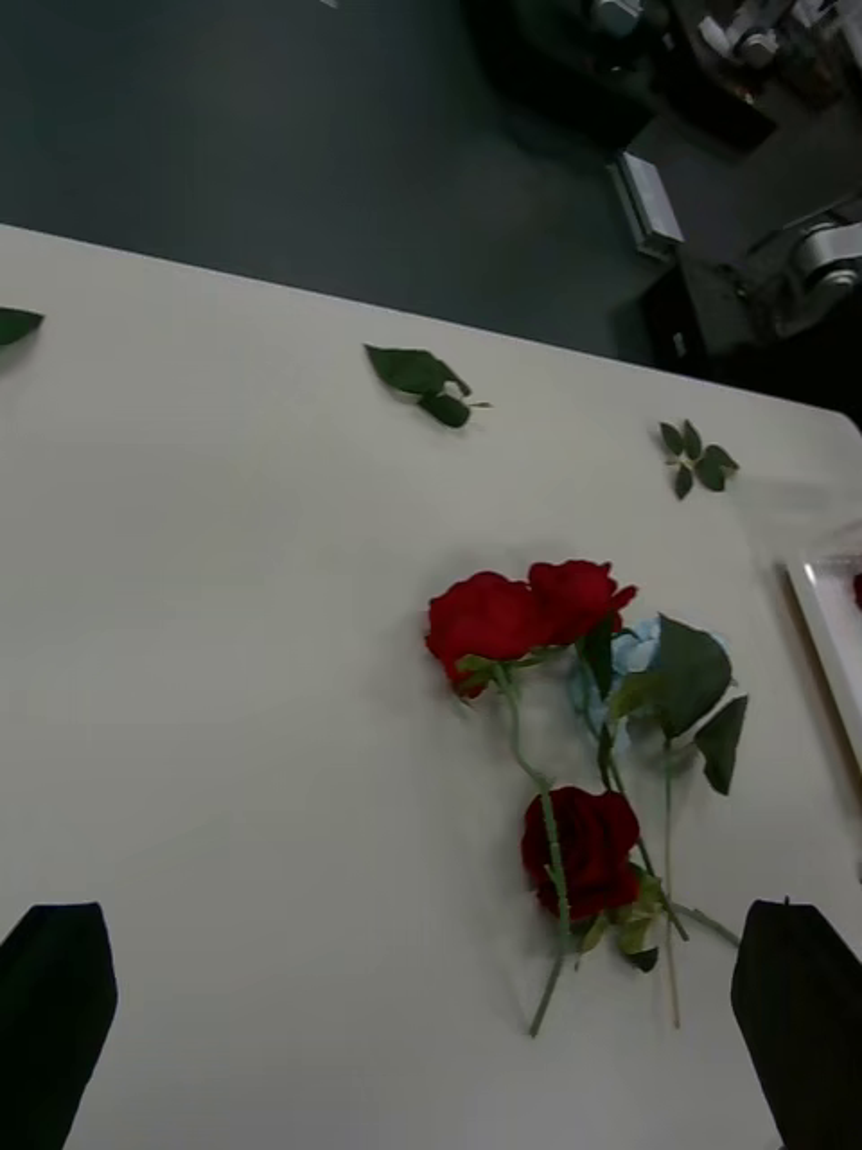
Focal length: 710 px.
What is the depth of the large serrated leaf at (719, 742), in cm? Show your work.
True span ≈ 3.7 cm
Edge pixels: (695, 737), (737, 746)
Span in pixels = √((737 - 695)² + (746 - 737)²) = 43 px
Distance from the camera = focal length × true span / span in pixels = 710 × 3.7 / 43 = 61.1 cm
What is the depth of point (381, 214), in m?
1.871
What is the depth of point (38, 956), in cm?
8.5
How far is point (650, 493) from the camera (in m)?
0.744
